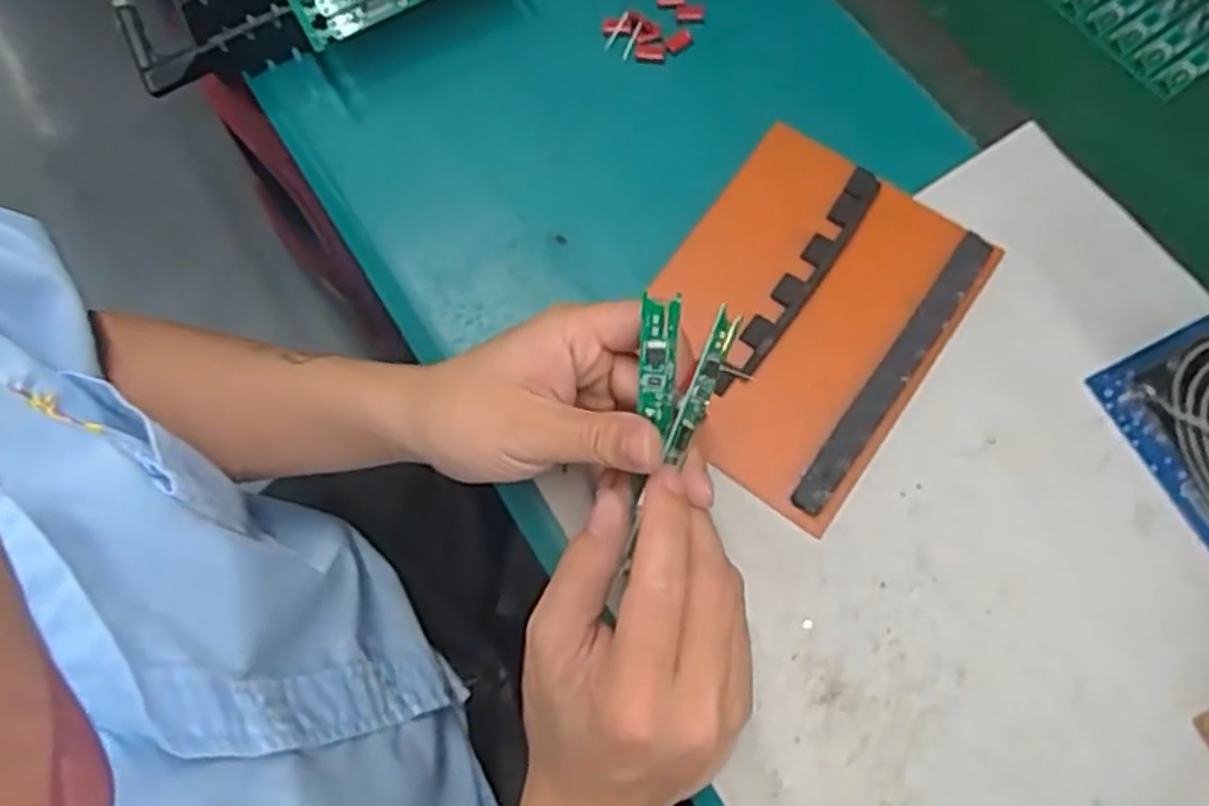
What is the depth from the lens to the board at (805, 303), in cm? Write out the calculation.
Edge pixels: (892, 184), (710, 463)
Real size across the line of sight ≈ 16.4 cm
Apparent size = √((892 − 710)² + (463 − 184)²) = 333 px
Focal length ≈ 860 px
Depth = focal length × real size / apparent size = 860 × 16.4 / 333 = 42.4 cm
